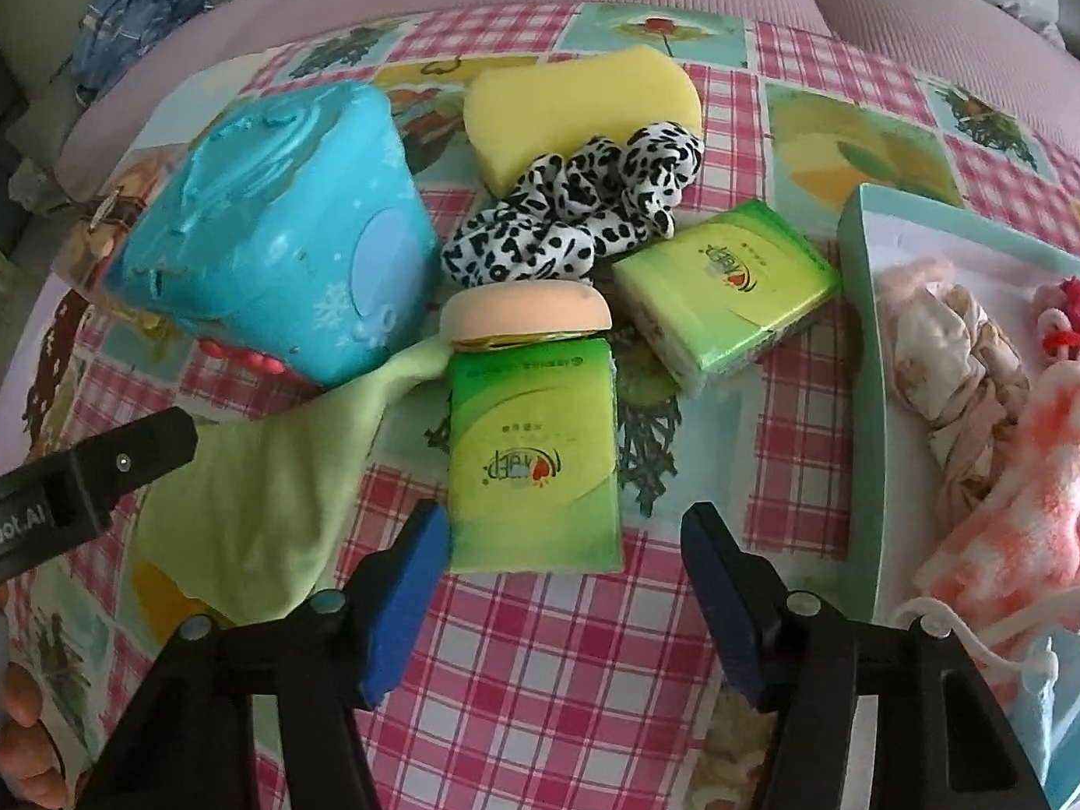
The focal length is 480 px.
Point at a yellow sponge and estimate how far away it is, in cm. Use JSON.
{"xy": [523, 112], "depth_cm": 16.8}
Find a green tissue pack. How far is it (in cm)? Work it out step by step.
Pixel: (532, 439)
Edges: (532, 345), (535, 571)
Apparent size = sqrt((535 - 532)**2 + (571 - 345)**2) = 226 px
Physical size ~ 5.8 cm
Distance from the camera = focal length * physical size / apparent size = 480 * 5.8 / 226 = 12.3 cm
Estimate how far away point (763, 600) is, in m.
0.071
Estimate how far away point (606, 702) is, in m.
0.114
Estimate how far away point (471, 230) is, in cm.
15.2
